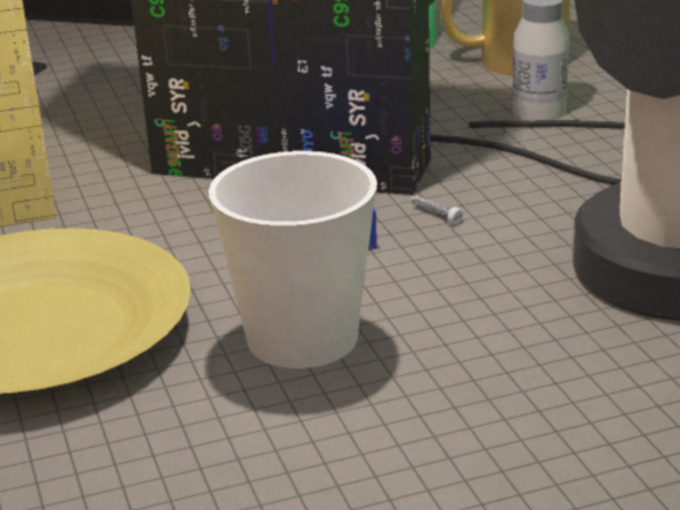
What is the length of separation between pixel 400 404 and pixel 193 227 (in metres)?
0.254

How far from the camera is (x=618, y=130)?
41.57 inches

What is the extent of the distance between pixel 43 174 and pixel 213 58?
0.141 meters

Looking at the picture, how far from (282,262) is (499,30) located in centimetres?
47.8

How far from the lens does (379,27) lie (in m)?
0.919

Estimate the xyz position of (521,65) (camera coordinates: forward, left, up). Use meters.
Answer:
(1.063, -0.138, 0.144)

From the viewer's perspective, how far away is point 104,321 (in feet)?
2.727

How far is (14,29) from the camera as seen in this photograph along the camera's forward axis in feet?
2.944

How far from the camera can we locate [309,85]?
0.952 m

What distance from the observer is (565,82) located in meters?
1.072

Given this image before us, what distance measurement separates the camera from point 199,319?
2.747ft

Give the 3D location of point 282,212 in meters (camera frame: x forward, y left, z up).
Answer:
(0.815, 0.034, 0.025)

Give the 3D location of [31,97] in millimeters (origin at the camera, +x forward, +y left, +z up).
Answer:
(921, 203, 104)

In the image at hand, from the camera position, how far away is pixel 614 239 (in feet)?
2.722

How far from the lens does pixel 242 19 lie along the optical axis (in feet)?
3.092
